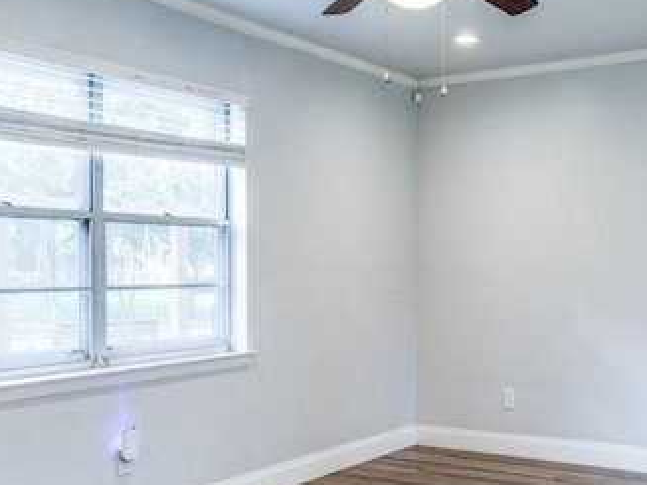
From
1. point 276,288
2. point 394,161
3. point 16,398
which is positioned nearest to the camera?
point 16,398

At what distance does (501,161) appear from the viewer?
222 inches

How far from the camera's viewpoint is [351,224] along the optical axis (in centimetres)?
541

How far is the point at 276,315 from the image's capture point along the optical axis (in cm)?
484

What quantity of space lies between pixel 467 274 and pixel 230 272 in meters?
1.86

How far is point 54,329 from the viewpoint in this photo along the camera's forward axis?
382 centimetres

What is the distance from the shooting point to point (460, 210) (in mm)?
5812

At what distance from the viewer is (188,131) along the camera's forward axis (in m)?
4.38

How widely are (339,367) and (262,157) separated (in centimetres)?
140

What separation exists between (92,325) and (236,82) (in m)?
1.50

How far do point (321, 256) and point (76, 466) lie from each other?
197 cm

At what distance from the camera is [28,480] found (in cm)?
358

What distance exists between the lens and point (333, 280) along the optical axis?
5266mm

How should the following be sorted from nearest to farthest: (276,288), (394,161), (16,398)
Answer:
1. (16,398)
2. (276,288)
3. (394,161)

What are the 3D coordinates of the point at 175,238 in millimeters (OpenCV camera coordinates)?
(-732, -16, 4380)

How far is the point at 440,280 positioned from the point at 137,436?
259 centimetres

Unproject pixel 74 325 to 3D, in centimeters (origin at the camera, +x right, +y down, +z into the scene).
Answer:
(-109, 37, 390)

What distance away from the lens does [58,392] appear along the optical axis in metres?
3.70

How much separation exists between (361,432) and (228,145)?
2064 millimetres

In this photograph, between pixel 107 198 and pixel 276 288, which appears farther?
pixel 276 288

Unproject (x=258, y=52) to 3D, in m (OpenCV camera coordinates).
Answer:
(-0.34, -1.02, 4.74)

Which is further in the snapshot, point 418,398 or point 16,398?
point 418,398

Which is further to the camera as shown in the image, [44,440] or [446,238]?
[446,238]
